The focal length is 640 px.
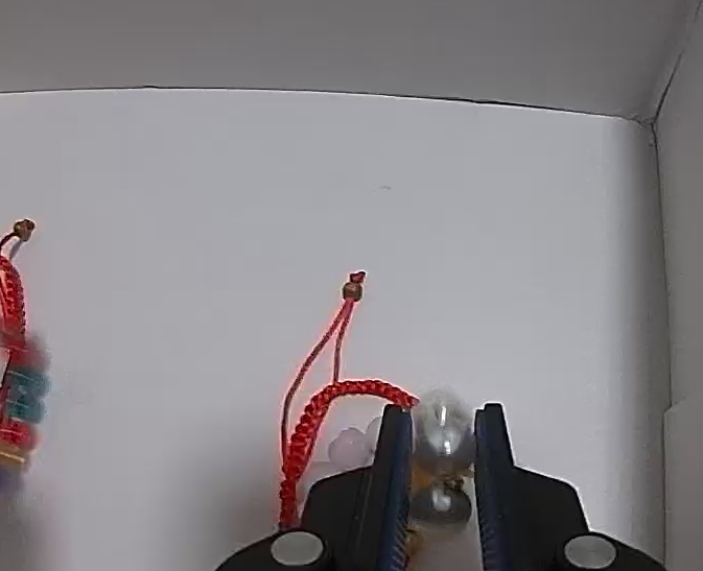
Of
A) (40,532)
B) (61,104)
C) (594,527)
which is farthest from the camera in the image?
(61,104)

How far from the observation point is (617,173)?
0.716 ft

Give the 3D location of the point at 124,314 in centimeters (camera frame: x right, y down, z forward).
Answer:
(-8.1, 1.1, 22.0)

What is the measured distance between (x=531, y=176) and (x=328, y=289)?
0.082 metres

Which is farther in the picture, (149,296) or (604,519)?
(149,296)

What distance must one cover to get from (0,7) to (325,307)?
18.7 cm

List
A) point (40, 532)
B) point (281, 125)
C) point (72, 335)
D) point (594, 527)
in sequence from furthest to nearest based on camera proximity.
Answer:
point (281, 125), point (72, 335), point (40, 532), point (594, 527)

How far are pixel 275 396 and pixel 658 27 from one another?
0.174 metres

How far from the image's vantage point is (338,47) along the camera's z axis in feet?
0.740

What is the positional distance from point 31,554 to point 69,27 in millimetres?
199

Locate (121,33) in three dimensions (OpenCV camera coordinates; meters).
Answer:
(-0.095, -0.099, 0.233)

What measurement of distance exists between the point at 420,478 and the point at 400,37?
15.7 centimetres

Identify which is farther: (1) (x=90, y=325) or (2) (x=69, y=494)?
(1) (x=90, y=325)

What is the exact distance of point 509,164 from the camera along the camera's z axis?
225mm

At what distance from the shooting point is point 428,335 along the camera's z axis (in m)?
0.203

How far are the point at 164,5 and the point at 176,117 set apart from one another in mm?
50

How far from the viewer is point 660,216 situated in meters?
0.209

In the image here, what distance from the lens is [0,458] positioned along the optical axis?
7.98 inches

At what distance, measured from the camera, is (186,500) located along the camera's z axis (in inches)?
7.51

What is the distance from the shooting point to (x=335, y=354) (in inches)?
8.02

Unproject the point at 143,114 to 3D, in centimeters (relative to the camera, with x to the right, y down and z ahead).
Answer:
(-9.0, -7.1, 25.8)

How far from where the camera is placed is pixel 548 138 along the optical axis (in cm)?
22.8

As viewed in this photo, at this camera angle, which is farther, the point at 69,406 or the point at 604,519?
the point at 69,406
